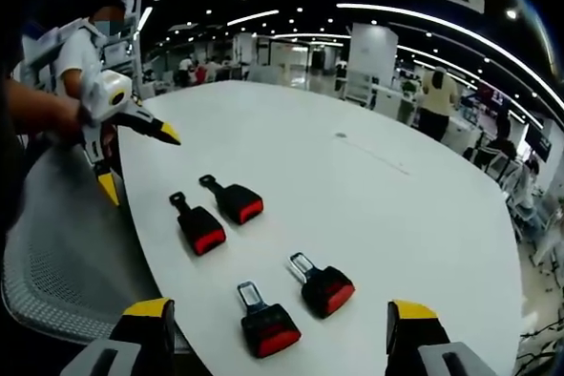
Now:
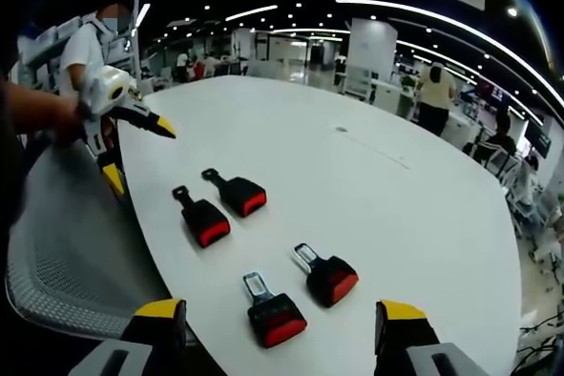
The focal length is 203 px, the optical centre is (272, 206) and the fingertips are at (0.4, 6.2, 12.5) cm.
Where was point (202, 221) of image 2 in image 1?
[198, 229]
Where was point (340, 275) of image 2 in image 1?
[336, 286]
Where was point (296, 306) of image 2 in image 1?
[290, 317]
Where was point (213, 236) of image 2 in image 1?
[208, 244]
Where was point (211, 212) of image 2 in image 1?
[207, 219]
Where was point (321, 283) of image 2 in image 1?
[316, 294]
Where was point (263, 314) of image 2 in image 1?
[256, 324]
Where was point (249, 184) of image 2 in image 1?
[246, 192]
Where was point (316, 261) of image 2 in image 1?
[312, 272]
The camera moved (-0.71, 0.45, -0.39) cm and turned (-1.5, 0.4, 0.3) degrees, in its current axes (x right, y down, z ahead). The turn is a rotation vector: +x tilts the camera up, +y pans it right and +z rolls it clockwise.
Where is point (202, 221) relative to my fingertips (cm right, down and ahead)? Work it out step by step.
Same point in image 1: (198, 229)
Lens distortion: small
With the camera's turn undone = (198, 229) rotated by (1.5, -0.4, -0.3) degrees = (197, 224)
Parallax in x = 197 - 202 = -5 px, too small to triangulate
Depth by eye ~ 26.4 cm
Right of the camera ~ -9.5 cm
Down from the camera ~ 2.1 cm
Offset = (right, down, depth) - fingertips = (-9.5, 2.1, 26.4) - (0.4, 6.2, 12.5) = (-9.9, -4.1, 13.9) cm
Would the fingertips close on that exact spot? no
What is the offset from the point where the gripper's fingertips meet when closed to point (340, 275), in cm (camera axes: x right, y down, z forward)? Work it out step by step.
Same point in image 1: (336, 286)
Lens distortion: small
With the camera's turn undone = (336, 286) rotated by (1.5, -0.4, -0.3) degrees = (334, 279)
Parallax in x = 334 - 340 = -6 px, too small to triangulate
Depth by eye ~ 21.9 cm
Right of the camera ~ 7.9 cm
Down from the camera ~ 8.1 cm
Offset = (right, down, depth) - fingertips = (7.9, 8.1, 21.9) - (0.4, 6.2, 12.5) = (7.5, 1.9, 9.4) cm
Would the fingertips close on that exact spot? no
